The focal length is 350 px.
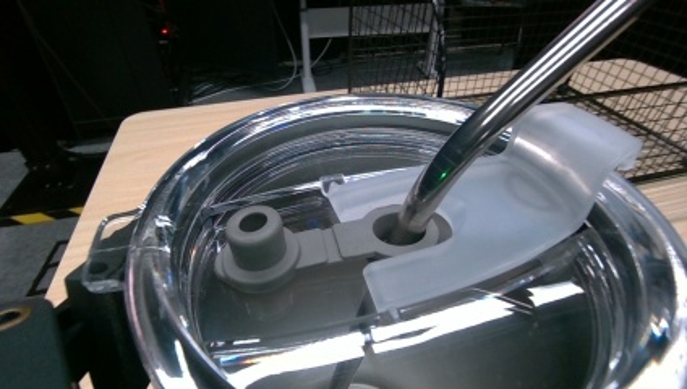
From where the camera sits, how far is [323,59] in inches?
87.89

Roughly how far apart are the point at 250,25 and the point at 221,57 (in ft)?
0.952

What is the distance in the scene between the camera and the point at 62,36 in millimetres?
1349

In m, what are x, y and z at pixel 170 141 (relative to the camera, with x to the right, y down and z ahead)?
(-0.199, -0.061, 0.404)

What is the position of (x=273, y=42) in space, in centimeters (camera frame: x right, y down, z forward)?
(-34.9, -75.0, 173.1)

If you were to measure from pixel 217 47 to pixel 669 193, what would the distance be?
6.482 feet

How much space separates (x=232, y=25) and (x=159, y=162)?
162.8 cm

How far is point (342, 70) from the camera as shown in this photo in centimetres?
218.9

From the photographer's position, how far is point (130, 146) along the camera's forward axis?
15.65 inches

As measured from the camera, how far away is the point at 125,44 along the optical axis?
4.683 feet

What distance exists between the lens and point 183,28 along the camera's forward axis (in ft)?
6.075

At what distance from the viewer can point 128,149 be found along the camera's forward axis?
1.286 ft

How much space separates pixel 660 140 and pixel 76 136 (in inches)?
76.04

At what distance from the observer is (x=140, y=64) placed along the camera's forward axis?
4.863ft

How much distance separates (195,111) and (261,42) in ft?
4.789

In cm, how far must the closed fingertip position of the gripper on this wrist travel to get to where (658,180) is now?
37.2

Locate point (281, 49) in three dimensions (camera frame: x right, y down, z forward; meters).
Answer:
(-0.367, -0.854, 2.059)

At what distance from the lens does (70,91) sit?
1450mm

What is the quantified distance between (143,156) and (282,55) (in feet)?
6.163
